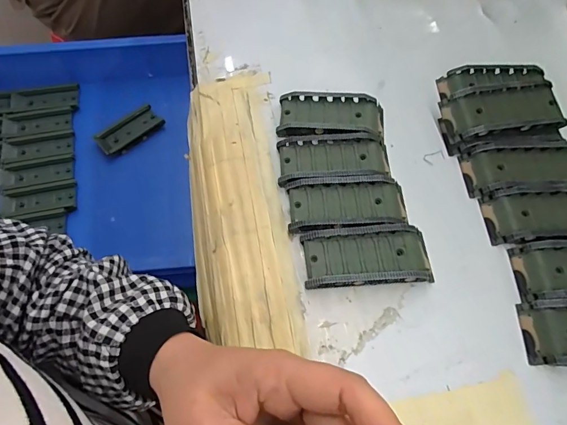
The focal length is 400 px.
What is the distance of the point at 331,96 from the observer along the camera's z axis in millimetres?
384

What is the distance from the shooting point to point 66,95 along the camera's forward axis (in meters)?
0.595

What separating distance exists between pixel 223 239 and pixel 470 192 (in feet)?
0.700

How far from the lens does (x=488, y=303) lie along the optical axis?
0.315 metres

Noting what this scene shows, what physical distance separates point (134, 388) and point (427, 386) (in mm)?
200

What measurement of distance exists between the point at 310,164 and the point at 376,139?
6.3 centimetres

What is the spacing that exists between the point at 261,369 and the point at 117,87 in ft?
1.845

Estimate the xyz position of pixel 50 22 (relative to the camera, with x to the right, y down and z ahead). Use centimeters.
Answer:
(-47.0, -38.3, 76.9)

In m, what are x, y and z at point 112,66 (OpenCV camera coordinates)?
(-0.262, -0.224, 0.594)

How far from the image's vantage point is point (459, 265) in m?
0.330

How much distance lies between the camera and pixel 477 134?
35.7 cm

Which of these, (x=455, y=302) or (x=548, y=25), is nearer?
(x=455, y=302)

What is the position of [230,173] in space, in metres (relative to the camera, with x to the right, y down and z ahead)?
(-0.048, -0.035, 0.354)

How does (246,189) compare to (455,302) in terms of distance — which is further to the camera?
(246,189)

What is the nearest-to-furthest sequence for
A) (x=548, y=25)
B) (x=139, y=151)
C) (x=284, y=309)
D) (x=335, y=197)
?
(x=284, y=309)
(x=335, y=197)
(x=548, y=25)
(x=139, y=151)

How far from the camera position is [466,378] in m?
0.289

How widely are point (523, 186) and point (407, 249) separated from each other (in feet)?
0.362

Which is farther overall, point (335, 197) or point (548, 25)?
point (548, 25)

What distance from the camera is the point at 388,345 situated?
0.977 ft

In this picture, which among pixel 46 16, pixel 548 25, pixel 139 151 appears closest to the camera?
pixel 548 25

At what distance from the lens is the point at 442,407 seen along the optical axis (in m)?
0.279

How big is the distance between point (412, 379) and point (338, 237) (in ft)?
0.370

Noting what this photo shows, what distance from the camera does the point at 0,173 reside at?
534 mm
